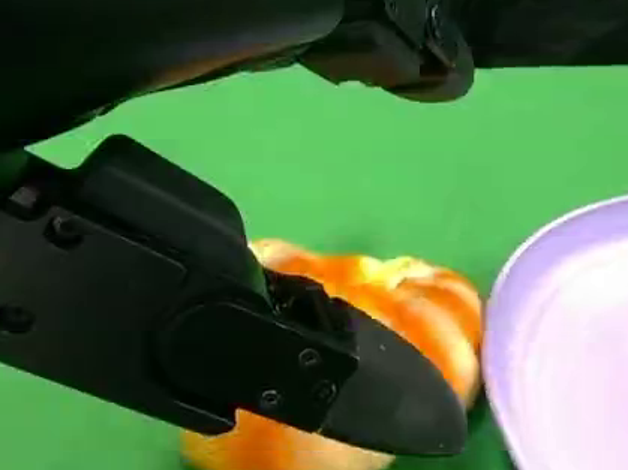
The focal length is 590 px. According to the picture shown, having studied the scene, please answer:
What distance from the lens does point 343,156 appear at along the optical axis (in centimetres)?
35.8

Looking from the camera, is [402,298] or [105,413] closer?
[402,298]

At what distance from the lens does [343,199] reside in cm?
31.7

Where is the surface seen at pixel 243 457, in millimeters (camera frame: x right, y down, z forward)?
(-19, 61, 167)

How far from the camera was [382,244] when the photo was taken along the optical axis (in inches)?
11.00

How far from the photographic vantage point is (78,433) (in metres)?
0.210

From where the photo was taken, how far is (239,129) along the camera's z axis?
16.10 inches

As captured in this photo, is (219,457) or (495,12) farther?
(495,12)

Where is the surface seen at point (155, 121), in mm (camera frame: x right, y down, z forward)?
(-115, -83, 434)

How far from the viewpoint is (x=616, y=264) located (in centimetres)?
23.4

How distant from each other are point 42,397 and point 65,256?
168 millimetres

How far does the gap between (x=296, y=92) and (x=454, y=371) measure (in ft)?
1.076

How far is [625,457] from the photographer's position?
17.2 centimetres

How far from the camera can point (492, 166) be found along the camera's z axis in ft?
1.078

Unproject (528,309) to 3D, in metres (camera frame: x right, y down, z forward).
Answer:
(0.079, 0.028, 0.216)

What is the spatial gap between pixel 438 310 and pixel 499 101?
271 mm

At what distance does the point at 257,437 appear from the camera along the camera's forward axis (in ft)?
0.544

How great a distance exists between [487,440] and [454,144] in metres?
0.211

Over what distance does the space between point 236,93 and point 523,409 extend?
1.151ft

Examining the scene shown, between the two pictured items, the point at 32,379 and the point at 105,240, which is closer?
the point at 105,240

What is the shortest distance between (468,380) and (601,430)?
47 mm

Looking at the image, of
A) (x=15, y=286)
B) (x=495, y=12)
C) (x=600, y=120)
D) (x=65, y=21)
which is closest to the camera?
(x=65, y=21)

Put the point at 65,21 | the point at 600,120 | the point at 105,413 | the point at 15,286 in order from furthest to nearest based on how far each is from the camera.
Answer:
the point at 600,120, the point at 105,413, the point at 15,286, the point at 65,21
